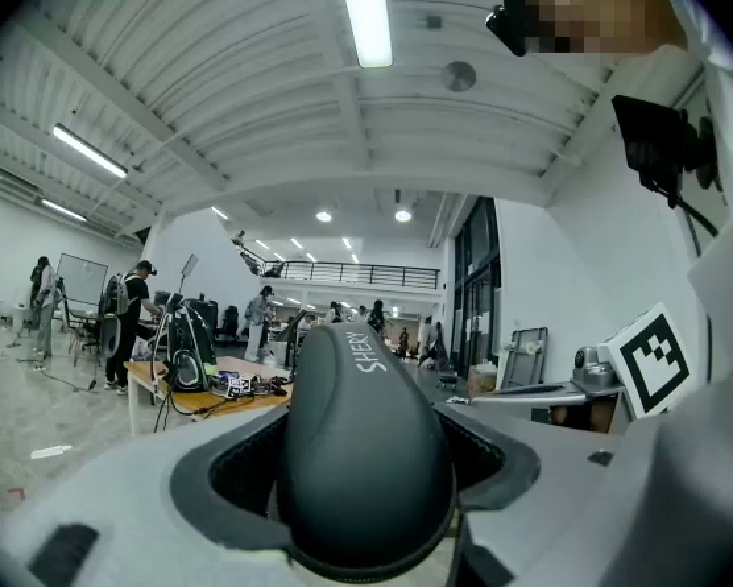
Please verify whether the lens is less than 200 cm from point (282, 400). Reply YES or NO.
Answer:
YES.
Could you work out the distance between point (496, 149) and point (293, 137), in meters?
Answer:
Close to 1.991 m.
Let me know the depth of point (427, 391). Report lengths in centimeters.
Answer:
It's 311.8 cm away.
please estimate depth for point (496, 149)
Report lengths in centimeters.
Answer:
That's 152.8 cm.
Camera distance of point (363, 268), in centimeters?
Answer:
Maybe 699.3 cm.
